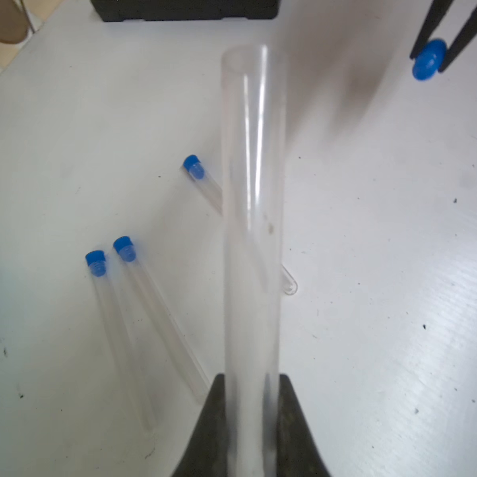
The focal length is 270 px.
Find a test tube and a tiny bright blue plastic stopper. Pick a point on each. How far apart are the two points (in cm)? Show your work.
Test tube: pixel (116, 332), depth ~ 24.0 cm
Tiny bright blue plastic stopper: pixel (95, 257), depth ~ 25.2 cm
Difference in the image plane ~ 6.8 cm
Depth difference = 25.2 - 24.0 = 1.2 cm
Distance = sqrt(difference in the image plane**2 + depth difference**2) = sqrt(6.8**2 + 1.2**2) = 6.9 cm
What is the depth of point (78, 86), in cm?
33.7
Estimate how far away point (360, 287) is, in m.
0.217
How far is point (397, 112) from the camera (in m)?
0.254
